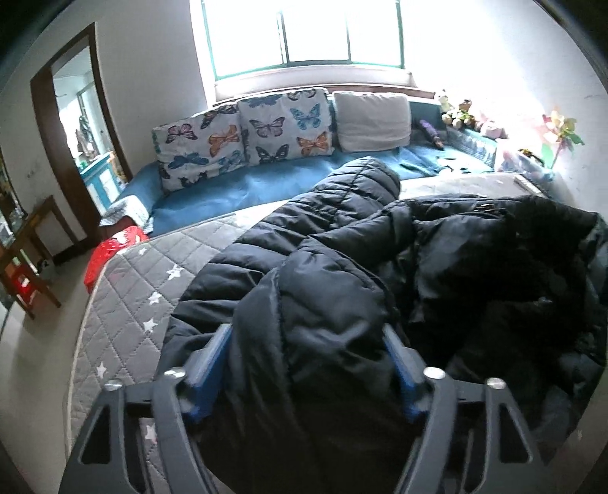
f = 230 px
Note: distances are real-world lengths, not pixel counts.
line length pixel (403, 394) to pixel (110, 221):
1327 millimeters
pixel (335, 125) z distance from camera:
1516 millimeters
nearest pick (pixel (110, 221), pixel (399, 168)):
Pixel (110, 221)
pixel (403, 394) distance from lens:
72 millimeters
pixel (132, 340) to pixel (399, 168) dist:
1521 millimeters
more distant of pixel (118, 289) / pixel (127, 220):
Pixel (127, 220)
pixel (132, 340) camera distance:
238 millimeters
